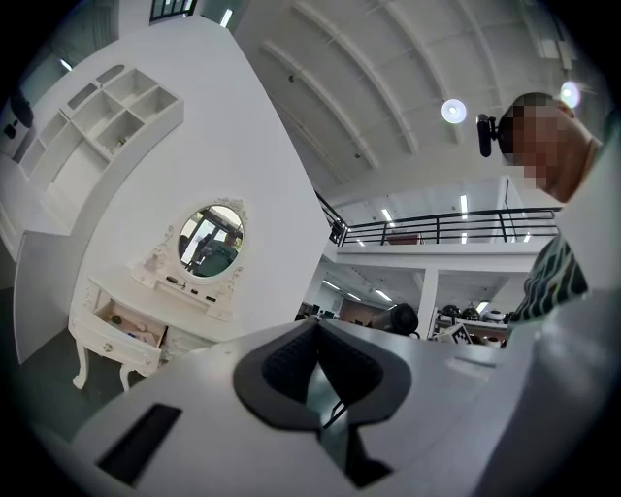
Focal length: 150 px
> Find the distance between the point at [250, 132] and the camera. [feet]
roughly 3.7ft
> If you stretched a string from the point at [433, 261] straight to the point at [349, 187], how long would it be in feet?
roughly 14.1ft
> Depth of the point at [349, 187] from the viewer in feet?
roughly 18.0ft
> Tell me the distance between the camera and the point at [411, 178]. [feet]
roughly 12.7ft
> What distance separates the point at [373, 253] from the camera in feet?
roughly 10.9ft
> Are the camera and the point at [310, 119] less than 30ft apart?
yes
